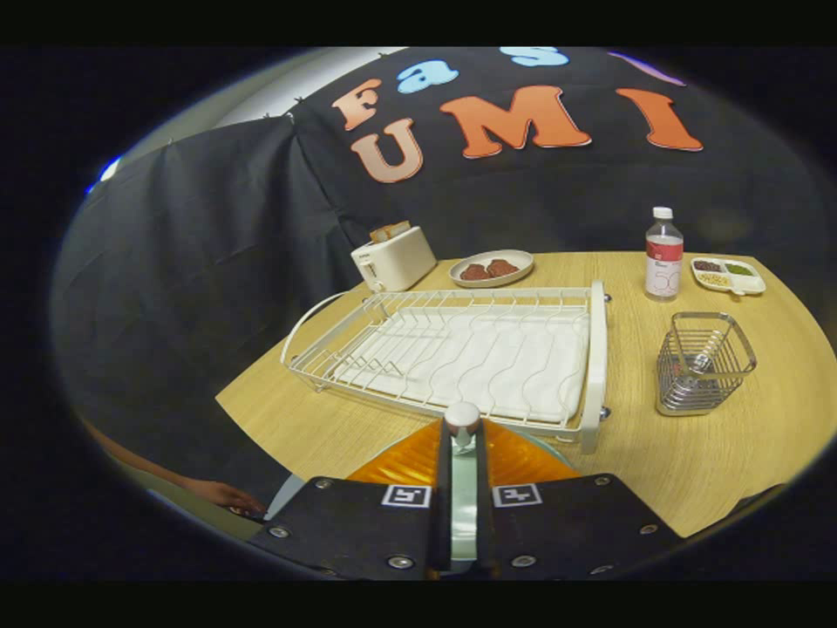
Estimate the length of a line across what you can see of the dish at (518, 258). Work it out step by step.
Physical span ≈ 19.8 cm
Edge pixels: (450, 277), (533, 261)
Span in the image = √((533 − 450)² + (277 − 261)²) = 85 px
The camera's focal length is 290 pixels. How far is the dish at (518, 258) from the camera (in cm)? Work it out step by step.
Depth = focal length × physical span ÷ span in the image = 290 × 19.8 ÷ 85 = 67.6 cm
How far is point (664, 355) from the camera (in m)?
0.247
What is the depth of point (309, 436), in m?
0.351
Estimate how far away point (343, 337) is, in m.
0.605
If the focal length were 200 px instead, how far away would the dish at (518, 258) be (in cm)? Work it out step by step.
Depth = focal length × physical span ÷ span in the image = 200 × 19.8 ÷ 85 = 46.6 cm
